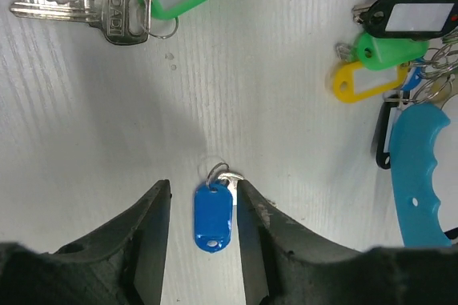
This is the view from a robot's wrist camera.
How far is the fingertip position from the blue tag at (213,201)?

31 mm

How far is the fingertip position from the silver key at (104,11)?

86 mm

